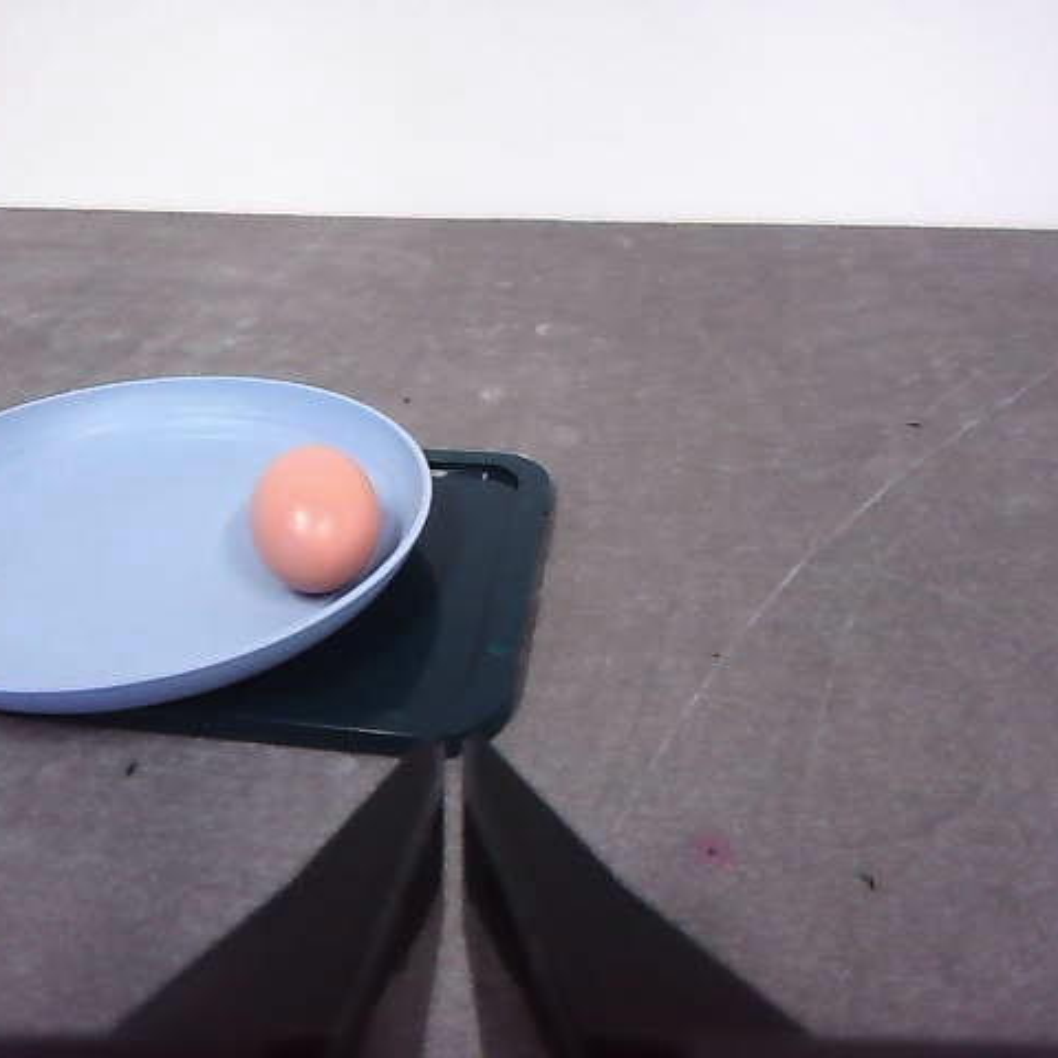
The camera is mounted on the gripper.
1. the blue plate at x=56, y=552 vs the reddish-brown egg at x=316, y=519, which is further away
The more distant is the blue plate.
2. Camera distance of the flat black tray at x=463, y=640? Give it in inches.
Somewhere near 13 inches.
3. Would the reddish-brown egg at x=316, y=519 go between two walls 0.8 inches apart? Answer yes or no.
no
